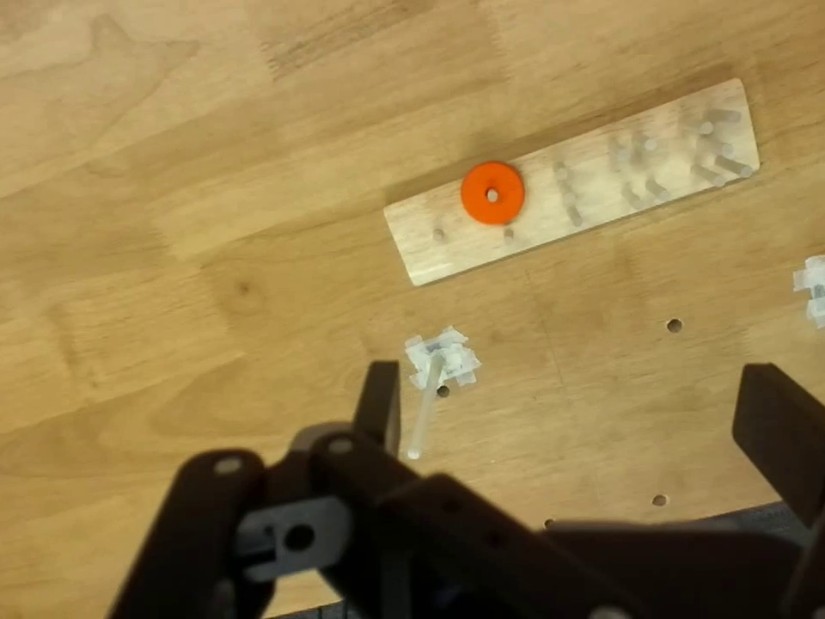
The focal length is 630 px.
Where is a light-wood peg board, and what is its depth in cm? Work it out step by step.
Pixel: (602, 185)
Endpoints: (399, 252), (751, 124)
Apparent span = √((751 − 399)² + (252 − 124)²) = 375 px
Real span ≈ 21.7 cm
Depth = focal length × real span ÷ apparent span = 630 × 21.7 ÷ 375 = 36.5 cm
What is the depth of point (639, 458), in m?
0.448
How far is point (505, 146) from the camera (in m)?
0.378
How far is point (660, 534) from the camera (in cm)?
9.5
